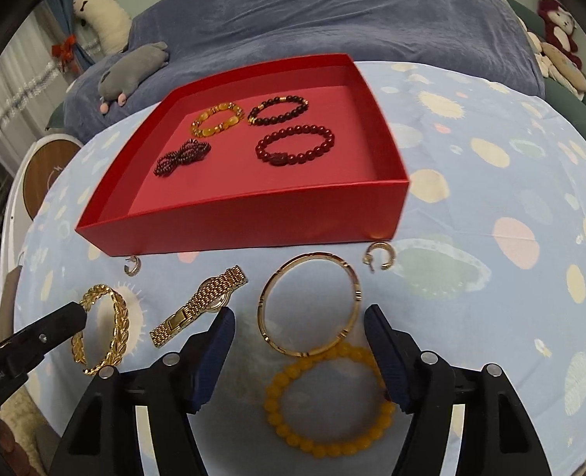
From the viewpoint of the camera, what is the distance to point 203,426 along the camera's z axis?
98 mm

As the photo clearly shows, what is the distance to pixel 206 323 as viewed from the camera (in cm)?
13.3

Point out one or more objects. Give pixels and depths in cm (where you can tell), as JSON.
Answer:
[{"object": "gold leaf-pattern bangle", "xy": [119, 320]}, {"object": "thin gold bangle", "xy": [354, 277]}, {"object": "red tray", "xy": [240, 226], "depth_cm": 13.3}, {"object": "dark blue blanket", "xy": [337, 24]}, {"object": "gold watch", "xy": [199, 309], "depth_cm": 13.7}, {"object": "grey plush toy", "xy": [130, 73]}]

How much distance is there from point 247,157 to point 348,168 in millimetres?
92

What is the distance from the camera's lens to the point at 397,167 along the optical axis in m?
0.111

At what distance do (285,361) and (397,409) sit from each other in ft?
0.211

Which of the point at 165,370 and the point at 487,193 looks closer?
the point at 165,370

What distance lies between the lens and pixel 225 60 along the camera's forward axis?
0.675 m

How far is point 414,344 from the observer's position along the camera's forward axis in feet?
0.252

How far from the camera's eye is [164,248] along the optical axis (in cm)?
15.9

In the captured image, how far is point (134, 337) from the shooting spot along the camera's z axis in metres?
0.135

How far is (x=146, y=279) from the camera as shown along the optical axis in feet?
0.522

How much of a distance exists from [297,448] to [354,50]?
0.908 meters

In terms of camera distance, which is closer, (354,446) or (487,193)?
(354,446)

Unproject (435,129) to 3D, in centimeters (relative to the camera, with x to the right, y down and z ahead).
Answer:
(14.1, -11.1, 19.4)

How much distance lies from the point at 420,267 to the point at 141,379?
148 millimetres

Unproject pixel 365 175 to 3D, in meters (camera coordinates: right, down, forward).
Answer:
(0.054, -0.047, 0.170)

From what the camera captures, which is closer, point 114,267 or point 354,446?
point 354,446
